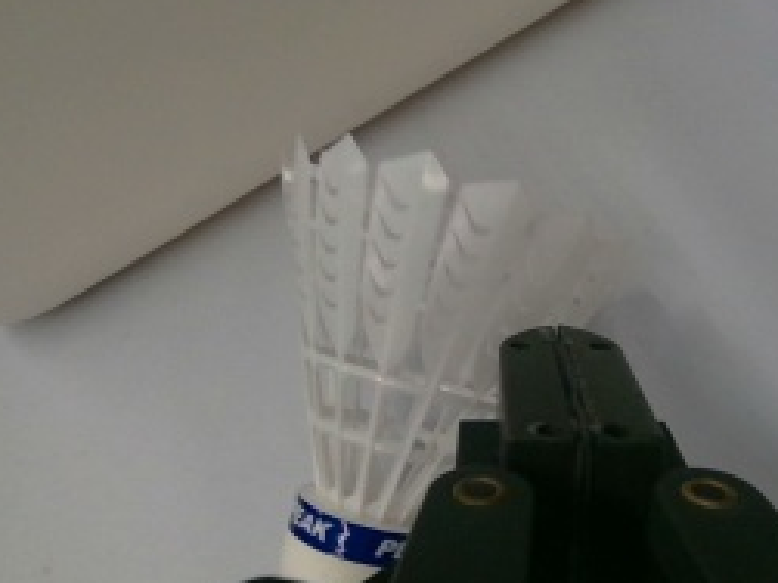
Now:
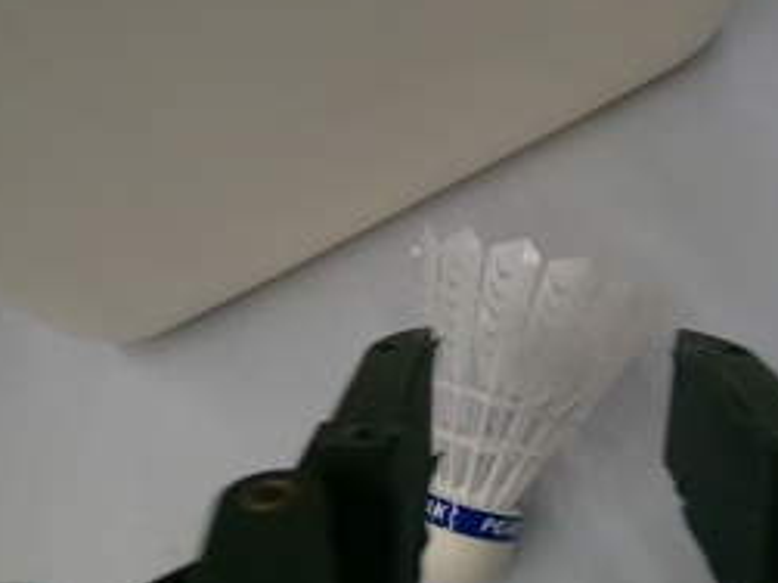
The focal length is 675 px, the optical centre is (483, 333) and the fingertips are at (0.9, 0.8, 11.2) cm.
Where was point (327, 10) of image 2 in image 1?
out of view
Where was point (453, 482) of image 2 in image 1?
[341, 491]
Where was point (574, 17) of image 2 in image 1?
out of view
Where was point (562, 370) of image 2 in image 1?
[484, 339]
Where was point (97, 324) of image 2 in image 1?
out of view
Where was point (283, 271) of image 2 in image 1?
[184, 233]
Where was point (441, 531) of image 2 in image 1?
[329, 558]
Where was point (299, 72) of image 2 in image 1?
out of view
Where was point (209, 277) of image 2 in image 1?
[82, 242]
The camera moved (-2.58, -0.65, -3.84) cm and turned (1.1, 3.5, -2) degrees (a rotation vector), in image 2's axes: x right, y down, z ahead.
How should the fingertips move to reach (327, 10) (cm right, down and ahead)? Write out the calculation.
Match in image 1: out of view, so can't triangulate
Estimated depth: about 14.1 cm
Right of the camera = (x - centre x) * depth / focal length = (327 - 483) * 14.1 / 675 = -3.3 cm
Down from the camera = (y - centre y) * depth / focal length = (10 - 333) * 14.1 / 675 = -6.7 cm
From the fingertips = (right, down, depth) - fingertips = (-3.3, -6.7, 14.1) - (0.9, 0.8, 11.2) = (-4.2, -7.5, 2.9) cm
Between the fingers? no
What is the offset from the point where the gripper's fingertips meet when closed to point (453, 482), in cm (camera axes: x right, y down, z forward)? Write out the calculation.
Match in image 1: (341, 491)
Lens distortion: small
Corrected for the turn = (341, 491) rotated by (-1.1, -3.5, 2) degrees = (291, 501)
Disparity in x = 291 - 453 = -162 px
Pixels from centre = 291 - 483 = -192 px
Depth = (focal length * move right - pixels from centre * move ahead) / disparity = (675 * (-2.58) - (-192) * (-3.84)) / (-162) = (-1741.5 - 737.28) / (-162) = -2478.78 / (-162) = 15.3 cm
Right of the camera = (x - centre x) * depth / focal length = (453 - 483) * 15.3 / 675 = -0.7 cm
Down from the camera = (y - centre y) * depth / focal length = (482 - 333) * 15.3 / 675 = 3.4 cm
From the fingertips = (right, down, depth) - fingertips = (-0.7, 3.4, 15.3) - (0.9, 0.8, 11.2) = (-1.6, 2.6, 4.1) cm
Between the fingers? no
